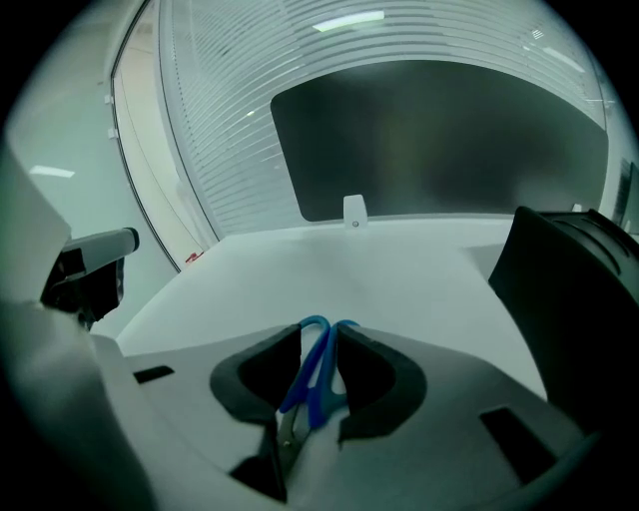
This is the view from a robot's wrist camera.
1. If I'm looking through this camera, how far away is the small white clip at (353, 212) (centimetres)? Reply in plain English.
In this image, the depth of the small white clip at (353, 212) is roughly 25.2 cm.
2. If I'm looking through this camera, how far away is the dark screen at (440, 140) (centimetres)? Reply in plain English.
In this image, the depth of the dark screen at (440, 140) is roughly 14.9 cm.
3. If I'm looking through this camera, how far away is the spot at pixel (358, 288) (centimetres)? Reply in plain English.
In this image, the depth of the spot at pixel (358, 288) is roughly 14.9 cm.
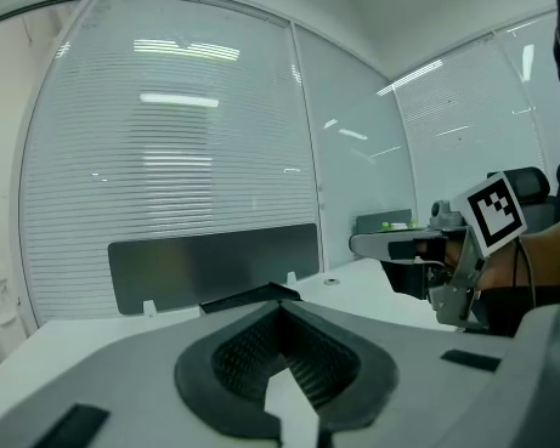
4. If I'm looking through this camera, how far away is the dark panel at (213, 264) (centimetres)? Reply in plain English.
In this image, the depth of the dark panel at (213, 264) is roughly 60.6 cm.
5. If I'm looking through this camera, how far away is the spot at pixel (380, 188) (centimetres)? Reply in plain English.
In this image, the depth of the spot at pixel (380, 188) is roughly 118.7 cm.
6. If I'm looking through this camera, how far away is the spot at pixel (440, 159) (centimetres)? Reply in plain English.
In this image, the depth of the spot at pixel (440, 159) is roughly 127.4 cm.
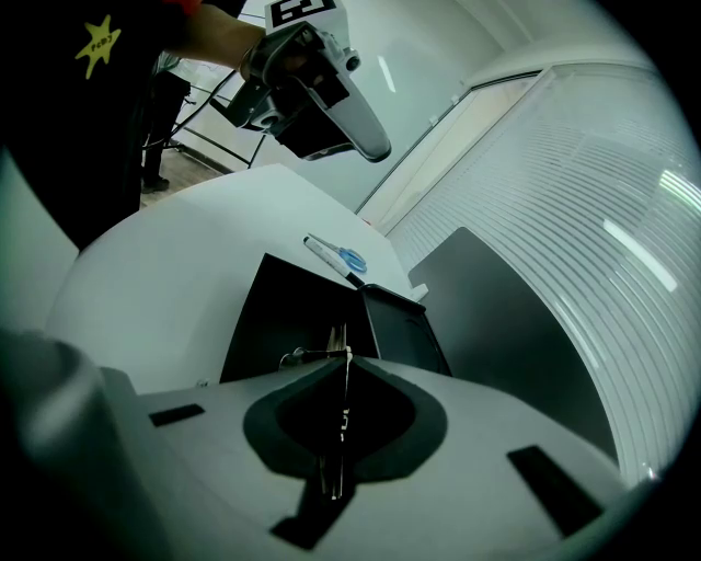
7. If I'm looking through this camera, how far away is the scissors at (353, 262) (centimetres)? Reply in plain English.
In this image, the depth of the scissors at (353, 262) is roughly 38.0 cm.
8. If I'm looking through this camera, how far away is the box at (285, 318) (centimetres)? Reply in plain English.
In this image, the depth of the box at (285, 318) is roughly 18.2 cm.
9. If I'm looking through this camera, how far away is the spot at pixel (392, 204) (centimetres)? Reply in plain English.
In this image, the depth of the spot at pixel (392, 204) is roughly 194.3 cm.
